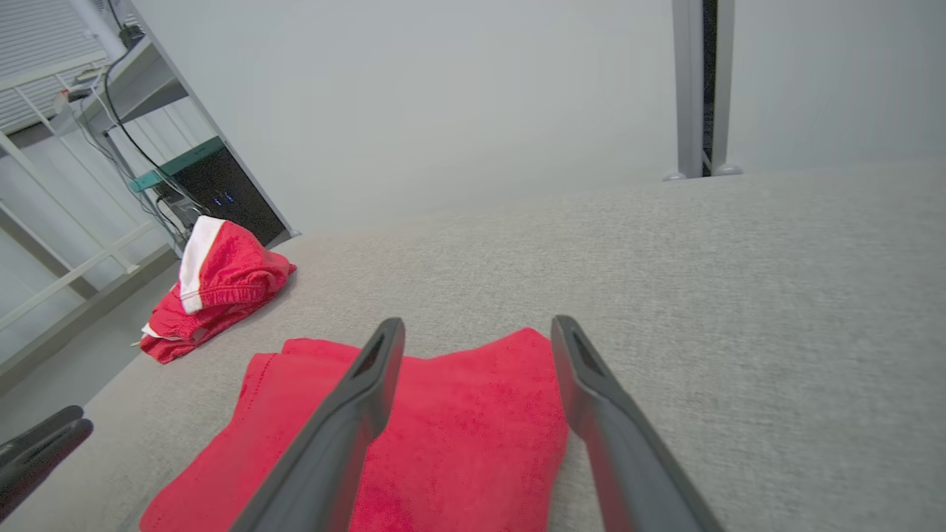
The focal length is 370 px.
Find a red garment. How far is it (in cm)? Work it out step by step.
Pixel: (234, 274)
Edges: (161, 363), (253, 235)
Span in pixels = sqrt((253 - 161)^2 + (363 - 235)^2) = 158 px
Physical span ≈ 16.2 cm
Depth = focal length * physical span / span in pixels = 370 * 16.2 / 158 = 37.9 cm
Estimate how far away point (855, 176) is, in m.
0.24
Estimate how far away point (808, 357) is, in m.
0.15
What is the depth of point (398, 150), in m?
0.72
